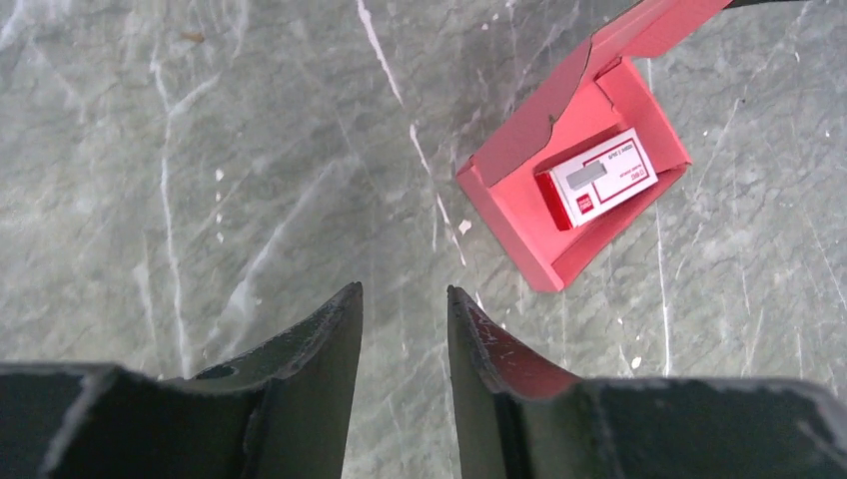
width (the small red-and-white carton at pixel (x=589, y=184)): 36 millimeters.
camera range to the small red-and-white carton at pixel (x=589, y=184): 250 millimeters.
